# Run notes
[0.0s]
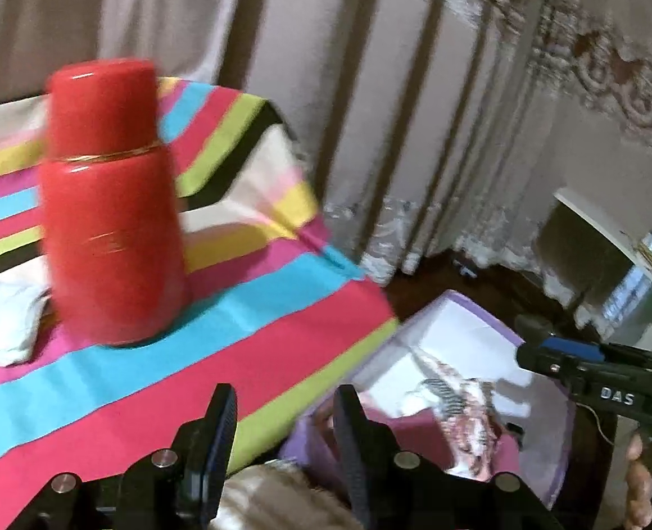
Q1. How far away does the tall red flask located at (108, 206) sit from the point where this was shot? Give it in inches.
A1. About 7.6in

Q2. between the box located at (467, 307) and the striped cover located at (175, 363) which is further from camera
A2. The box

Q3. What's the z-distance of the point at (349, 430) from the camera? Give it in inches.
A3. About 3.5in

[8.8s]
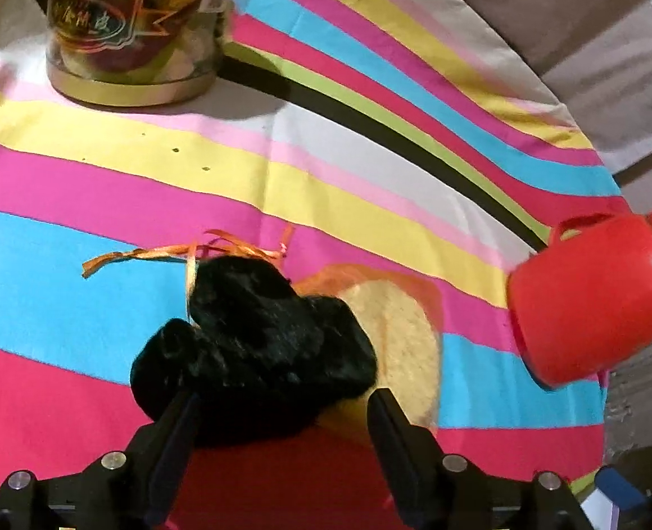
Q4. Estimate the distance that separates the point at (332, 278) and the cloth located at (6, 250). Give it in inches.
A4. About 6.2in

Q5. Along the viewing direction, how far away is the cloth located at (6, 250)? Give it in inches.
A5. About 4.2in

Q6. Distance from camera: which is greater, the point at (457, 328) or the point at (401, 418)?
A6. The point at (457, 328)

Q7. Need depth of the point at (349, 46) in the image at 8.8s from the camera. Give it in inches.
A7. About 15.3in

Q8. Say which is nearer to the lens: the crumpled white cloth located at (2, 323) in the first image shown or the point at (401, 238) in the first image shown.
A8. The crumpled white cloth located at (2, 323) in the first image shown

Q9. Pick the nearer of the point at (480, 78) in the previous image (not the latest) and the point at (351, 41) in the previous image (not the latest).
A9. The point at (351, 41) in the previous image (not the latest)

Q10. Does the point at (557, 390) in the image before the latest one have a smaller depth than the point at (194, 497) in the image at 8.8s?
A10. No

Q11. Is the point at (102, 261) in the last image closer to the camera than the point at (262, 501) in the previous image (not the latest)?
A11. Yes

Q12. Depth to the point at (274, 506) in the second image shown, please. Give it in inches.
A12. About 4.7in

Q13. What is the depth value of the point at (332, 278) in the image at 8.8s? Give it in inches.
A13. About 6.7in

